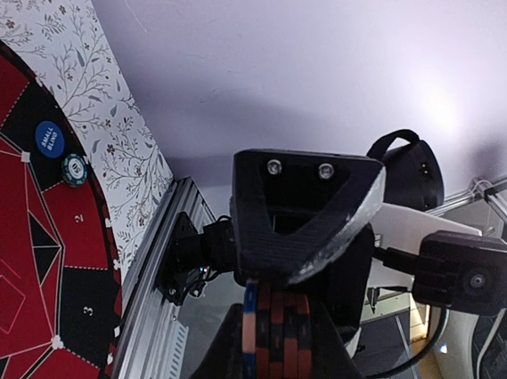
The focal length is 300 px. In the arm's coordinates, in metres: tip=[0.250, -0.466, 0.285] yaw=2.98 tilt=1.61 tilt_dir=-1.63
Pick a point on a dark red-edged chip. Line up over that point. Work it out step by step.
Dark red-edged chip: at (302, 307)
Where the gripper would land: left of the image
Gap right in the image ≈ -0.016 m, after correcting for the viewing angle (in raw pixels, the point is right of the landing spot)
Gap up in the image ≈ -0.014 m
Image right, in the arm's axes = (cos(yaw), sin(yaw)) = (cos(2.98), sin(2.98)) = (-0.987, 0.161)
Image up, in the arm's axes = (-sin(yaw), cos(yaw)) = (-0.161, -0.987)
Move = gap right × image right + gap up × image up = -0.016 × (-0.987, 0.161) + (-0.014) × (-0.161, -0.987) = (0.018, 0.011) m
Goal = tip + move = (0.250, -0.466) + (0.018, 0.011) = (0.268, -0.455) m
Length of the move = √(0.018² + 0.011²) = 0.021 m
Lined up before moving (within 0.02 m)? 0.021 ≥ 0.02, so no
